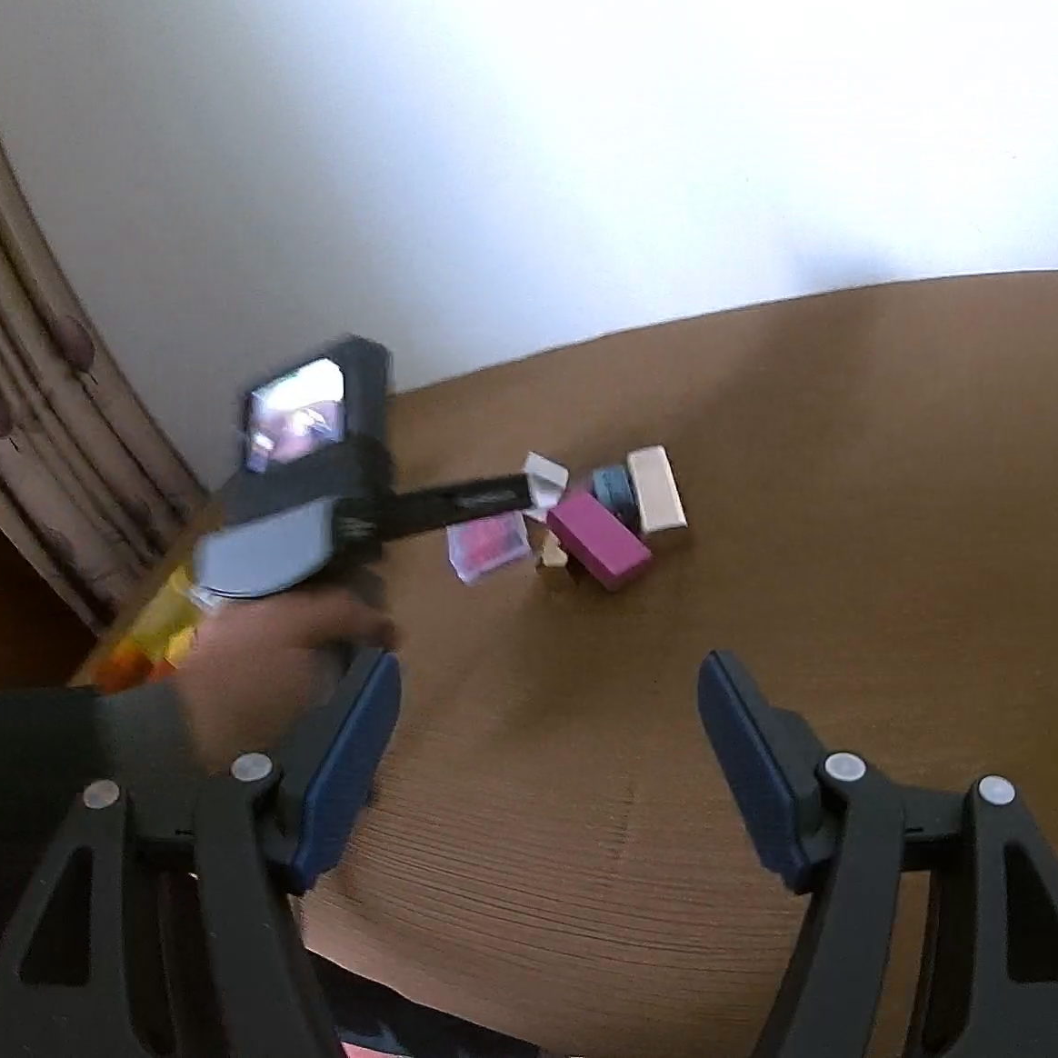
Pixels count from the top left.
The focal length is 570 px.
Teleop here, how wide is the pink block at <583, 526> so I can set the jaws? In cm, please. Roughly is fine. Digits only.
3
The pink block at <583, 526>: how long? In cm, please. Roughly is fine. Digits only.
6
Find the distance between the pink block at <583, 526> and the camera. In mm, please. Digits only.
339
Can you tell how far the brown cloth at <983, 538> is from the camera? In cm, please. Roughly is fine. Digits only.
26
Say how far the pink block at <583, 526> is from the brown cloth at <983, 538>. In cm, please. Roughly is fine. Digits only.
24
